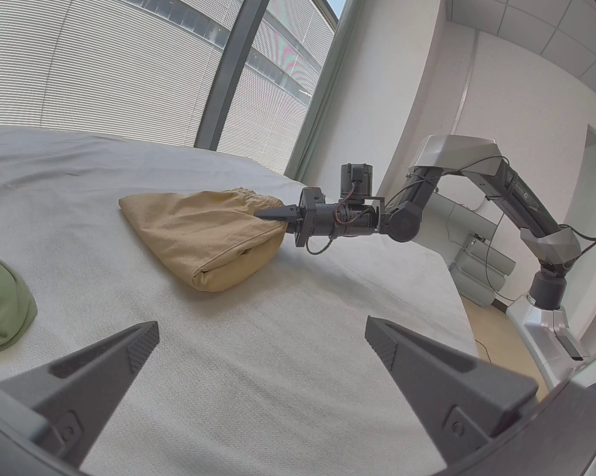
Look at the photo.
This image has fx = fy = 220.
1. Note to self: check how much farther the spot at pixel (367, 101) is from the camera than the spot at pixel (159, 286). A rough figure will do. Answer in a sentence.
The extra depth of the spot at pixel (367, 101) over the spot at pixel (159, 286) is 157 cm.
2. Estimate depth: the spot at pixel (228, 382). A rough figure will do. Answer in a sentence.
The picture puts the spot at pixel (228, 382) at a depth of 17 cm.
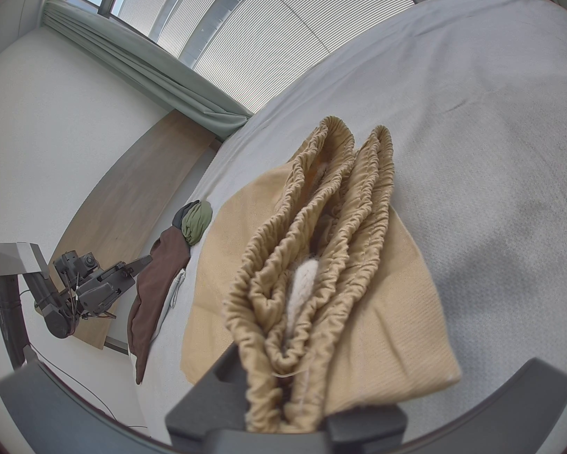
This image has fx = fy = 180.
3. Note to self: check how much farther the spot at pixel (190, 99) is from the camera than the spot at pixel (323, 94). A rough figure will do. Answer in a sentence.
The extra depth of the spot at pixel (190, 99) over the spot at pixel (323, 94) is 62 cm.
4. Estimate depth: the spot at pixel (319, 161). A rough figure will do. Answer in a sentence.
The picture puts the spot at pixel (319, 161) at a depth of 11 cm.
